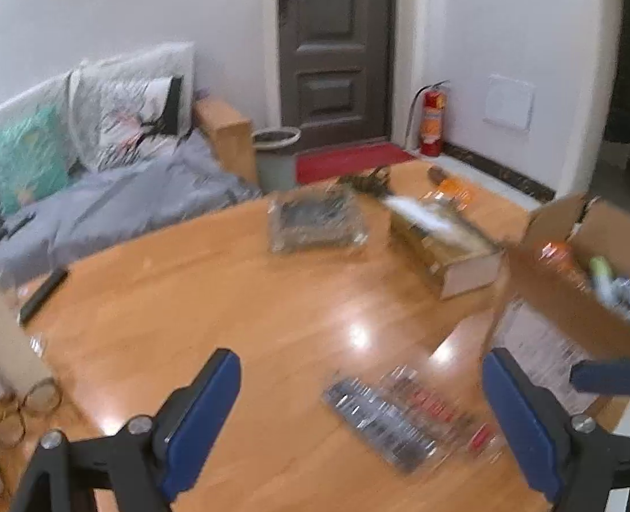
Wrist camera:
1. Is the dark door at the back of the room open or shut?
Shut
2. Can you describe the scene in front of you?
I'm looking across a shiny wooden table with plastic-wrapped packets, a clear plastic container and cardboard boxes on it. Behind it on the left is a seat with a grey cover and cushions, and at the back are a bin, a dark door with a red mat and a fire extinguisher. My two dark gripper fingers with blue pads are at the bottom of the view.
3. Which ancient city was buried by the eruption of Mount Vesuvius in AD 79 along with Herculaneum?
Pompeii
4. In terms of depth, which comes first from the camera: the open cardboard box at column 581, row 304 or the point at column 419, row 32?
open cardboard box at column 581, row 304
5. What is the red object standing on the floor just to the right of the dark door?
It is a fire extinguisher with a black hose.
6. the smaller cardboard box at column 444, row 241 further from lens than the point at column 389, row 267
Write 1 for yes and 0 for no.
0
